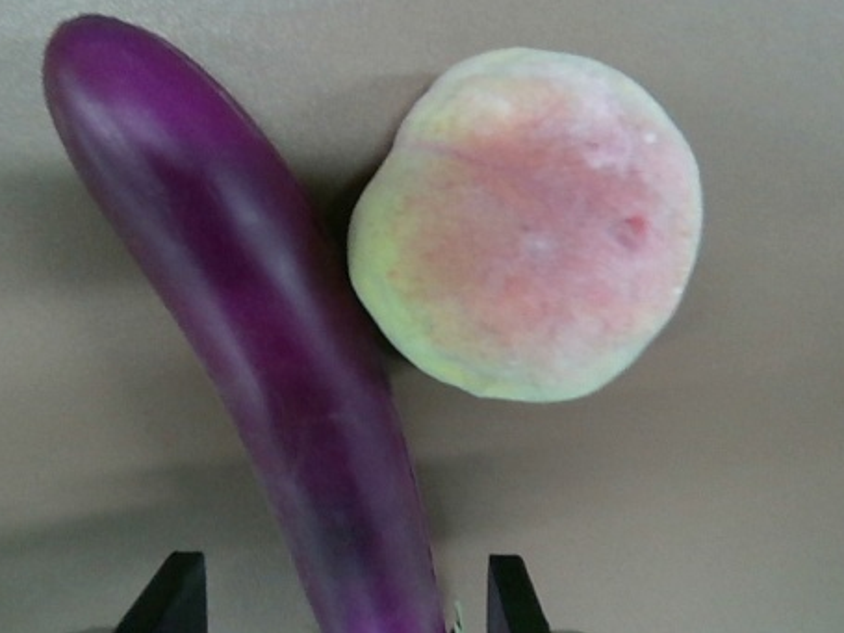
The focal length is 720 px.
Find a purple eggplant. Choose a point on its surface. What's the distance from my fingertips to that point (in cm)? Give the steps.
Where the fingertips would meet: at (346, 588), depth ≈ 16.4 cm
Purple eggplant: at (256, 309), depth ≈ 14.7 cm
Ahead = object depth − fingertip depth = 14.7 − 16.4 = -1.7 cm
Right of the fingertips ≈ -1.7 cm
Down from the fingertips ≈ -6.4 cm
Distance = √(ahead² + right² + down²) = √((-1.7)² + (-1.7)² + (-6.4)²) = 6.8 cm
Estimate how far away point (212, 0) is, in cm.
16.2
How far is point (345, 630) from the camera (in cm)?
18.3
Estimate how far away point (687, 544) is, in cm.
25.2
